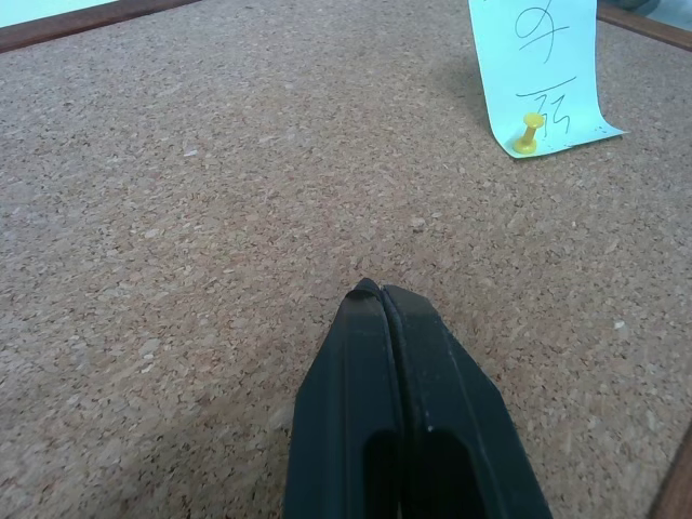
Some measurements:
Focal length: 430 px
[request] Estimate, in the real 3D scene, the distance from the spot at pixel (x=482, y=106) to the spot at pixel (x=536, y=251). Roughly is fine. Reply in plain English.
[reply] 74 mm or so.
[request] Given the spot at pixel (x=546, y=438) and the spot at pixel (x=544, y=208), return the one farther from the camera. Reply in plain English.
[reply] The spot at pixel (x=544, y=208) is further away.
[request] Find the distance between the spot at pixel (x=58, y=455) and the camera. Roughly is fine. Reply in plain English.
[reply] 80 mm or so.
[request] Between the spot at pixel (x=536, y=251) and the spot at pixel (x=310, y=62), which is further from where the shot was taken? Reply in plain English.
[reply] The farther one is the spot at pixel (x=310, y=62).
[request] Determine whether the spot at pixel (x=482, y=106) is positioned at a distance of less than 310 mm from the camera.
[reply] yes
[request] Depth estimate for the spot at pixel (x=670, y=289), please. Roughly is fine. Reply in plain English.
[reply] Its depth is about 113 mm.
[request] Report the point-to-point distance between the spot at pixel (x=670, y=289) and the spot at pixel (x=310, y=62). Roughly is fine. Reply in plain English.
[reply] Estimated: 153 mm.
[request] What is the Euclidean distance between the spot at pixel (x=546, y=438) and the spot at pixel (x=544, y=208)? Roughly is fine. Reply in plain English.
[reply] About 71 mm.
